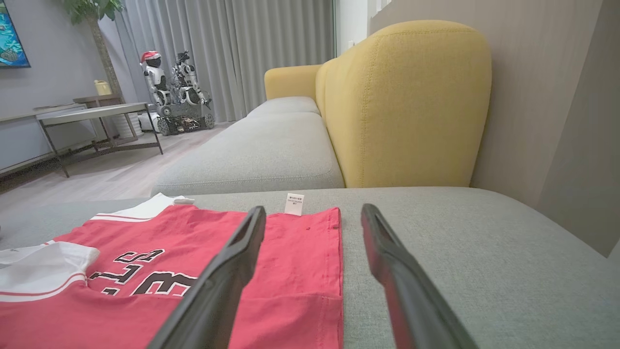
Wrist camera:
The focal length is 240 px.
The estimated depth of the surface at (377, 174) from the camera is 23.3 in.
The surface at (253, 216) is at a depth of 4.0 in.
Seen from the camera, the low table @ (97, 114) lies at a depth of 69.5 in.
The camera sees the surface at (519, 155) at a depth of 18.7 in.
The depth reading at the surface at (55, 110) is 80.2 in.
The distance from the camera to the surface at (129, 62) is 129.9 in.
